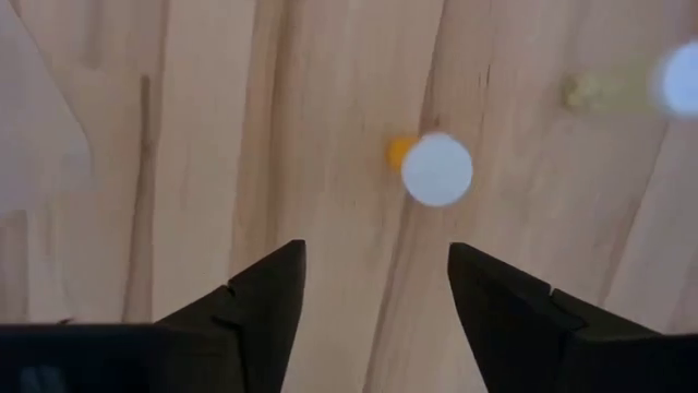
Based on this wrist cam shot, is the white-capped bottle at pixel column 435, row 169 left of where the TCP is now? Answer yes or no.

no

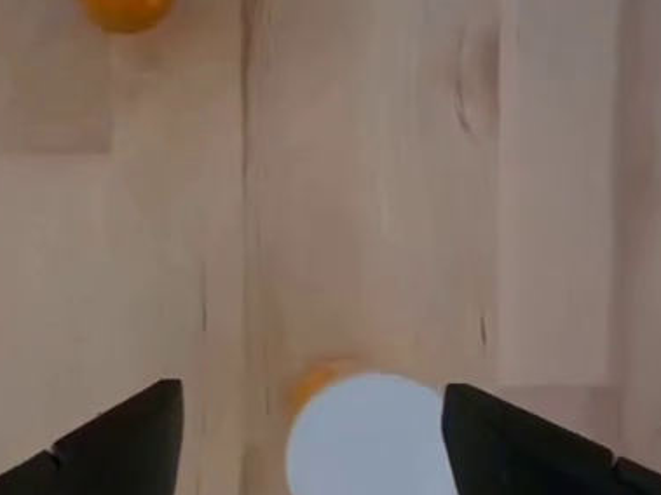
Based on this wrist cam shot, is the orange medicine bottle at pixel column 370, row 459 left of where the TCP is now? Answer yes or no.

no

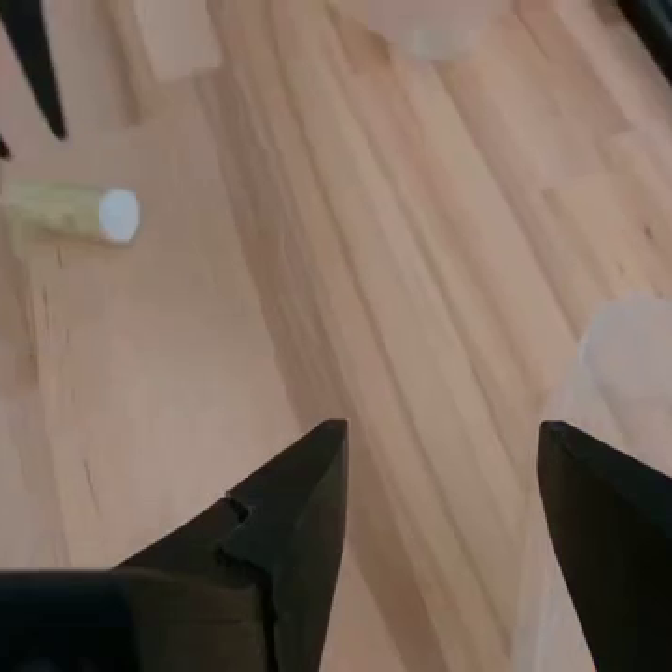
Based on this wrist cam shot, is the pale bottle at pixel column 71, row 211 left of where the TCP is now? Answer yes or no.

yes

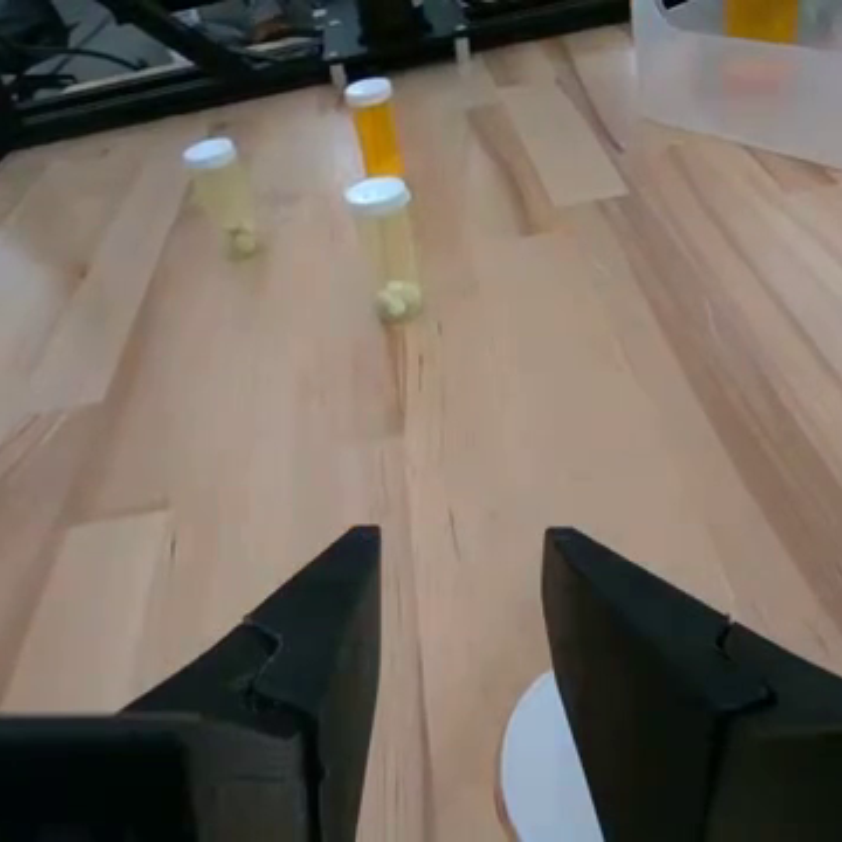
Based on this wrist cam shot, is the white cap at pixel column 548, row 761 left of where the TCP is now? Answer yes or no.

no

